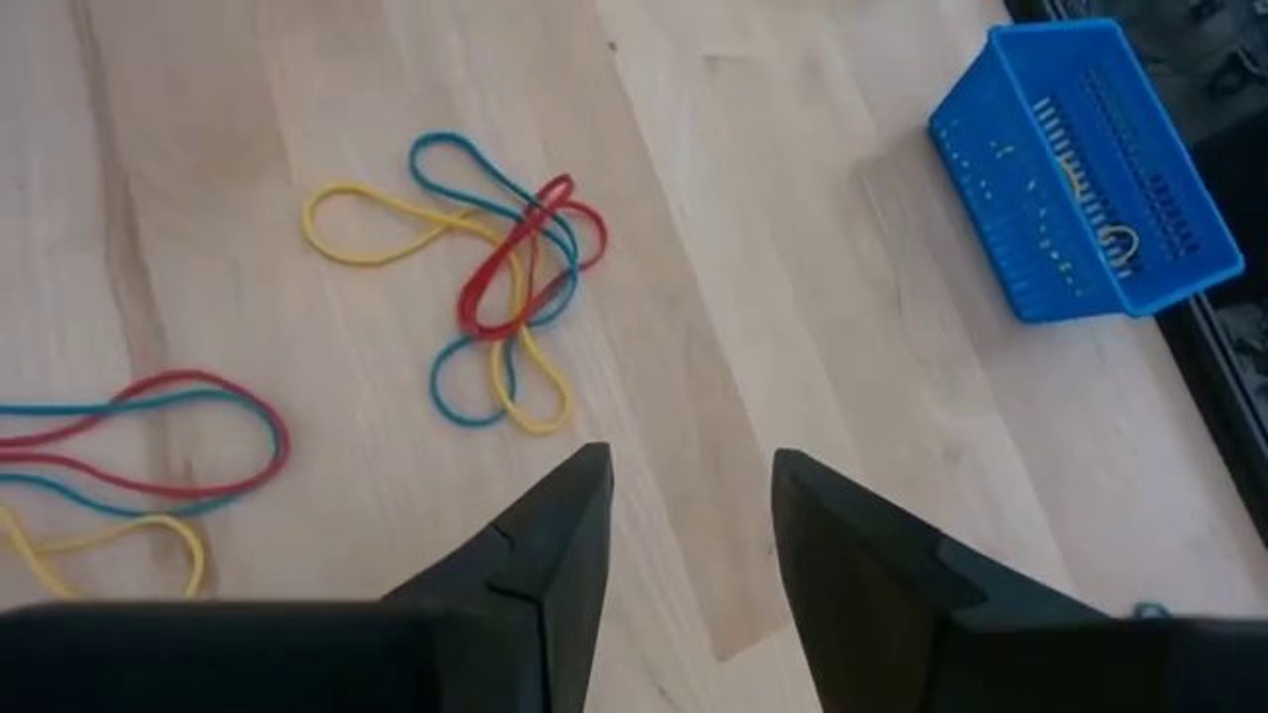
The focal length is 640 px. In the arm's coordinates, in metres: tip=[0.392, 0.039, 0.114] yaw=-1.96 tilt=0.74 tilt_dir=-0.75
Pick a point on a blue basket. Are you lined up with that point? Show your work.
Blue basket: pixel (1102, 177)
Where the gripper would land, going straight down: (557, 521)
Offset right in the picture ≈ 0.306 m
Offset up in the picture ≈ 0.200 m
Picture right, in the arm's axes = (cos(yaw), sin(yaw)) = (cos(-1.96), sin(-1.96)) = (-0.379, -0.925)
Picture up, in the arm's axes = (-sin(yaw), cos(yaw)) = (0.925, -0.379)
Move = offset right × picture right + offset up × picture up = 0.306 × (-0.379, -0.925) + 0.200 × (0.925, -0.379) = (0.069, -0.359) m
Target = tip + move = (0.392, 0.039) + (0.069, -0.359) = (0.461, -0.320) m
Distance to move = √(0.069² + (-0.359)²) = 0.366 m
Lined up (within 0.02 m)? 0.366 ≥ 0.02, so no
